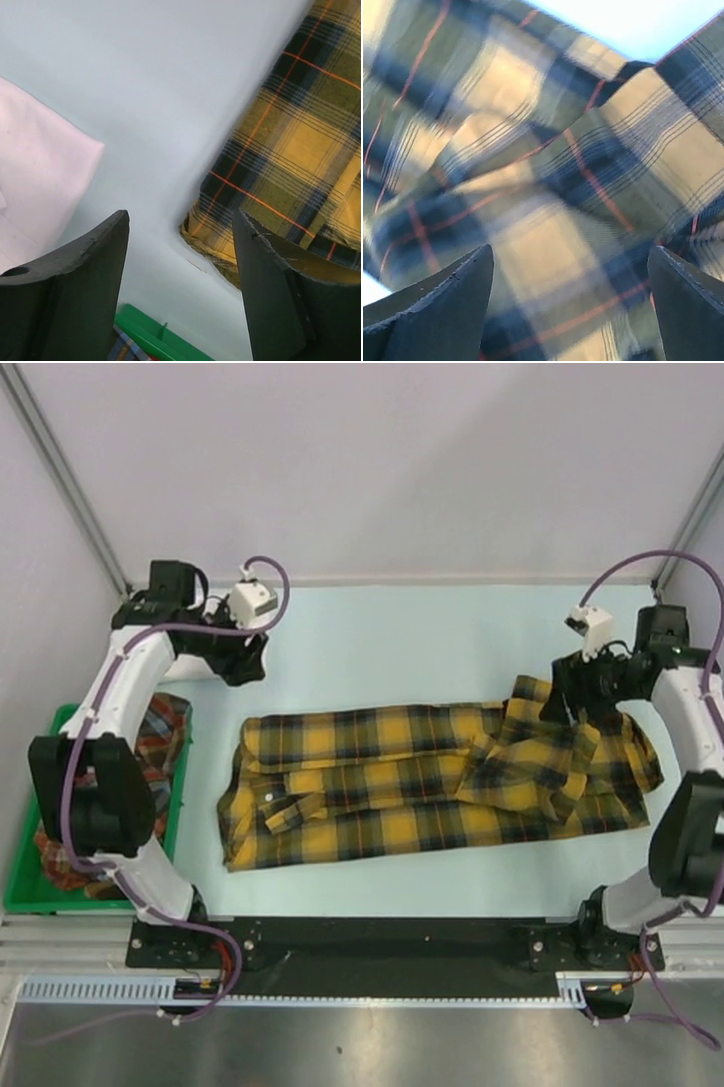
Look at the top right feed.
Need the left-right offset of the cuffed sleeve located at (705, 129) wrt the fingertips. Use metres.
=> 0.09 metres to the right.
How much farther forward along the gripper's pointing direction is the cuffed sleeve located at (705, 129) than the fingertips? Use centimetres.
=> Roughly 11 centimetres.
